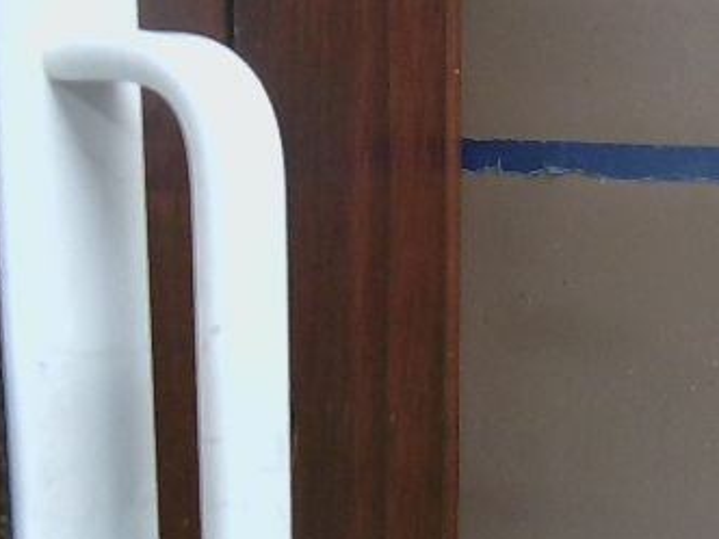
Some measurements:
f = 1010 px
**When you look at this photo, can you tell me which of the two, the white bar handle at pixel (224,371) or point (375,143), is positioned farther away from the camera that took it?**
point (375,143)

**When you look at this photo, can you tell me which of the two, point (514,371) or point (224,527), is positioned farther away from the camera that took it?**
point (514,371)

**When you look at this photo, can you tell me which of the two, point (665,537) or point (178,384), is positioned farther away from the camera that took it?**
point (665,537)

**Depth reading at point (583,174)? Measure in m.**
0.272

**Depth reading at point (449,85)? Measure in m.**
0.277

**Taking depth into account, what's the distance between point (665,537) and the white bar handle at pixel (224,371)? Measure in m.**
0.185

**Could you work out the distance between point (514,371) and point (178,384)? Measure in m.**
0.138

